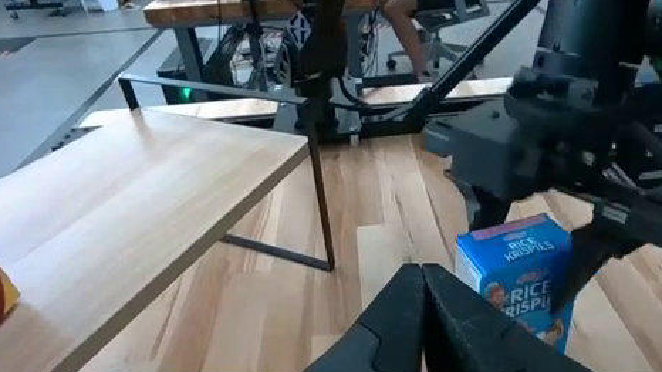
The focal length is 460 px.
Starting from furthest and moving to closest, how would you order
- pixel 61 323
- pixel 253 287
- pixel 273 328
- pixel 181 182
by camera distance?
pixel 253 287 → pixel 273 328 → pixel 181 182 → pixel 61 323

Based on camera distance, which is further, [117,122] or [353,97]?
[353,97]

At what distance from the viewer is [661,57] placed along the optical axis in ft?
0.65

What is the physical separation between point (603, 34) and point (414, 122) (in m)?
0.46

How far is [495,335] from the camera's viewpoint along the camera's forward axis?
0.07 metres

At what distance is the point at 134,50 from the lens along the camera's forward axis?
4.11 meters

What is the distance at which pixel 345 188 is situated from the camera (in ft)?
1.91

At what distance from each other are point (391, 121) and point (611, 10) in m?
0.47

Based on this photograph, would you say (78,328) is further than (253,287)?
No

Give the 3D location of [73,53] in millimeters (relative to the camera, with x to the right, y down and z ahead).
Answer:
(-2181, -1127, 4234)

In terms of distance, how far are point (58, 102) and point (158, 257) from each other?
11.614 ft

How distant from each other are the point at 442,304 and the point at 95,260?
0.834 feet

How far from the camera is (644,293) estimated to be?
1.251 ft

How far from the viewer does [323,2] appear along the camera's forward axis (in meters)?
0.53

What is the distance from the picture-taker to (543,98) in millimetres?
243

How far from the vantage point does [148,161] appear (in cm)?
37.8

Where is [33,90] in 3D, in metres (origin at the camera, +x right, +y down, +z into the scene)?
(-2.107, -0.678, 3.559)

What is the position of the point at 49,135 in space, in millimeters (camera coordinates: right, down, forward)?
(-1636, -290, 2896)

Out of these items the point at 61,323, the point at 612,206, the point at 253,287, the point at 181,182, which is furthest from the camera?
the point at 253,287

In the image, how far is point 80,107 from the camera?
3.22 meters

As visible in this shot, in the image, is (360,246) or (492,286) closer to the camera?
(492,286)

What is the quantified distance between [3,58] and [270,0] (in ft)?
12.28

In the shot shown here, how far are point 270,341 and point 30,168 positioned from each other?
23.5 cm
